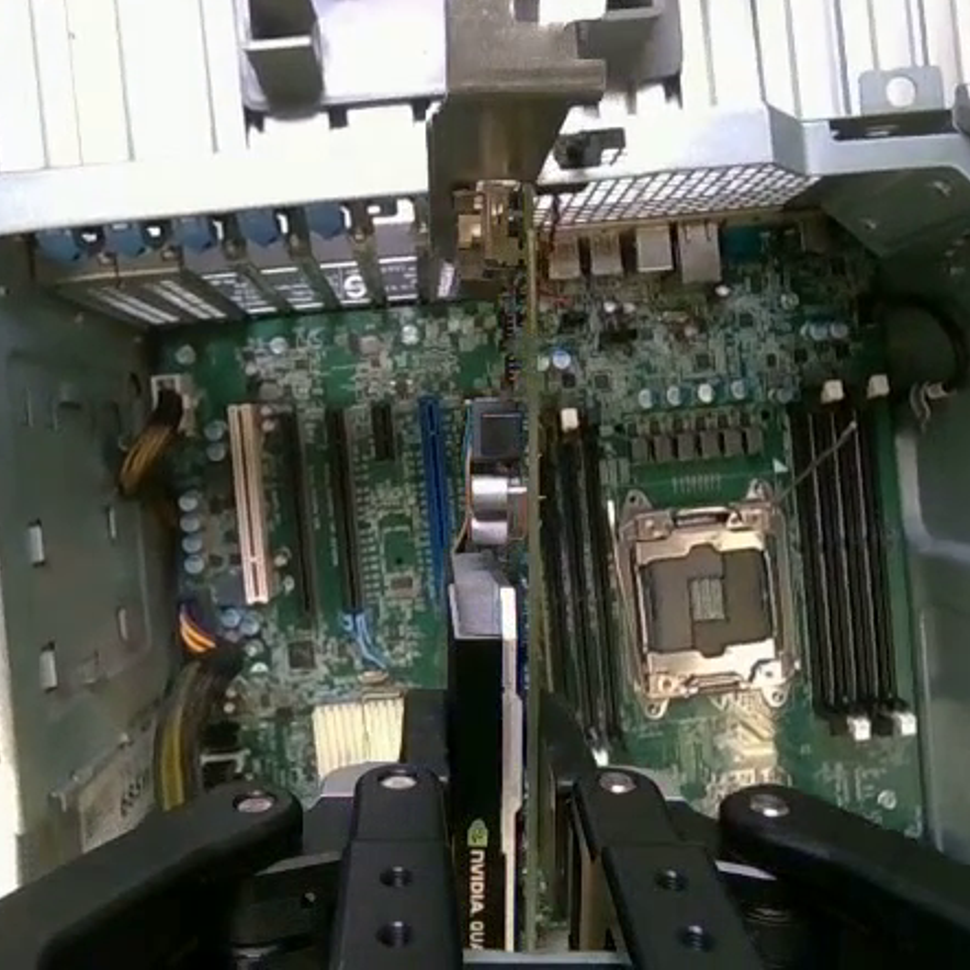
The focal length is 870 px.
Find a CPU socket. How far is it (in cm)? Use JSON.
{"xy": [705, 576], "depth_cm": 38.3}
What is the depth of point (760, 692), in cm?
38.6
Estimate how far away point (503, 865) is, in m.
0.146
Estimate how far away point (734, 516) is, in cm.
38.4
